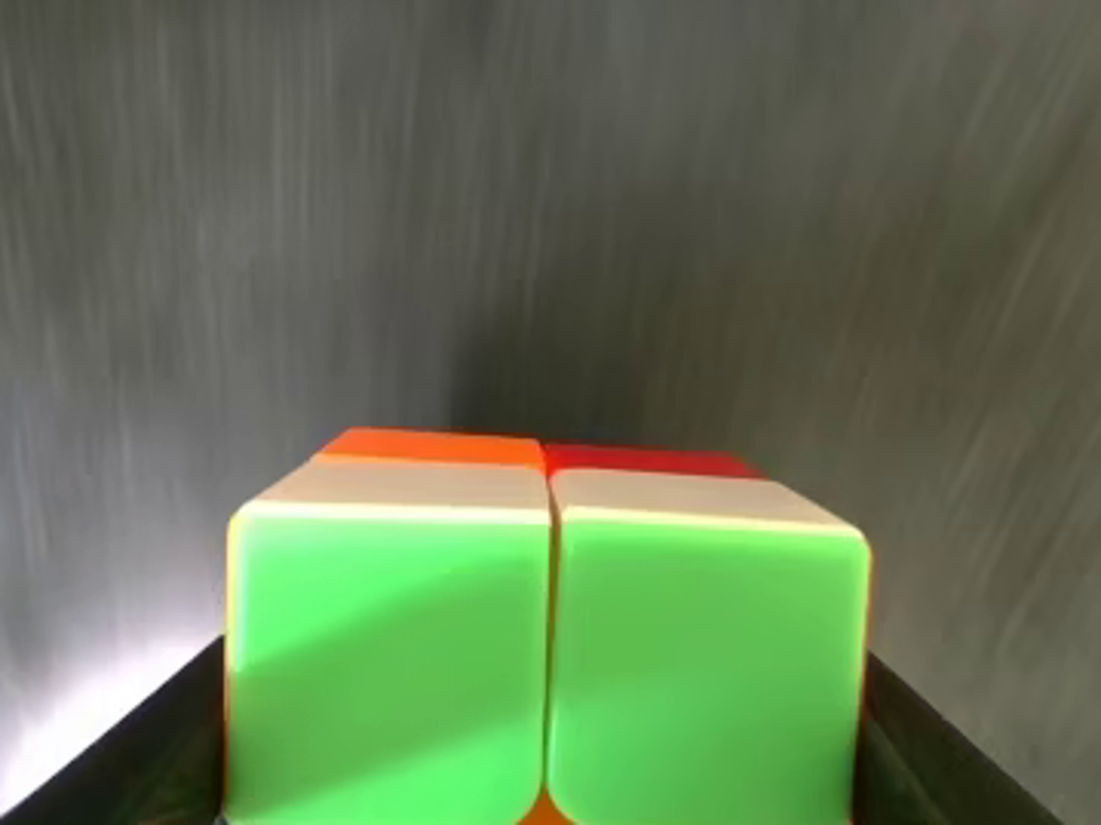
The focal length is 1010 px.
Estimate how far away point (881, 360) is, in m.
0.158
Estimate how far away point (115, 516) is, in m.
0.153
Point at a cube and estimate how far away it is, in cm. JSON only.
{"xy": [709, 571], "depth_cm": 8.4}
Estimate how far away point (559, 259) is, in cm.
15.8
